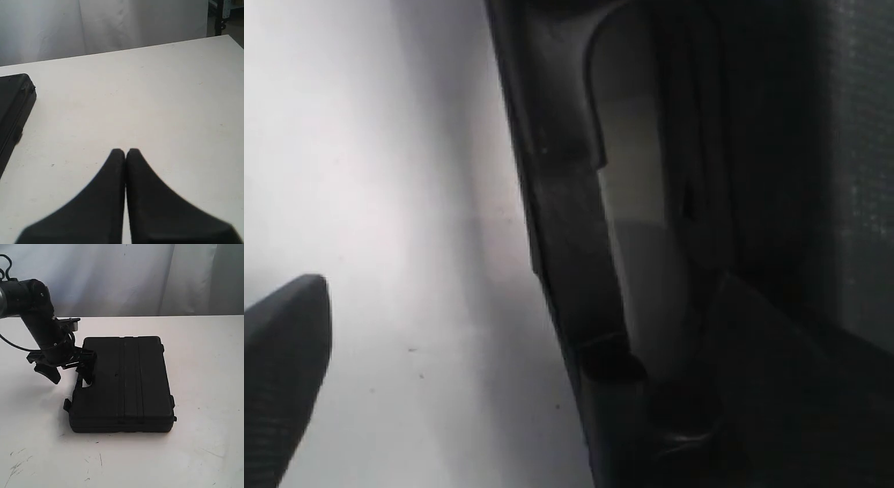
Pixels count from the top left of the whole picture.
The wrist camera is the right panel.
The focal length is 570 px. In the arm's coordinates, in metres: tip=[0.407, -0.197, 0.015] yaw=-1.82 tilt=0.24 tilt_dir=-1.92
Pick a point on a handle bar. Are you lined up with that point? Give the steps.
Handle bar: at (559, 211)
Where the gripper would land: (496, 255)
Offset right in the picture ≈ 0.005 m
Offset up in the picture ≈ 0.027 m
Picture right, in the arm's axes = (cos(yaw), sin(yaw)) = (cos(-1.82), sin(-1.82)) = (-0.247, -0.969)
Picture up, in the arm's axes = (-sin(yaw), cos(yaw)) = (0.969, -0.247)
Move = offset right × picture right + offset up × picture up = 0.005 × (-0.247, -0.969) + 0.027 × (0.969, -0.247) = (0.025, -0.012) m
Target = tip + move = (0.407, -0.197) + (0.025, -0.012) = (0.432, -0.209) m
Distance to move = √(0.025² + (-0.012)²) = 0.028 m
Lined up (within 0.02 m)? 0.028 ≥ 0.02, so no
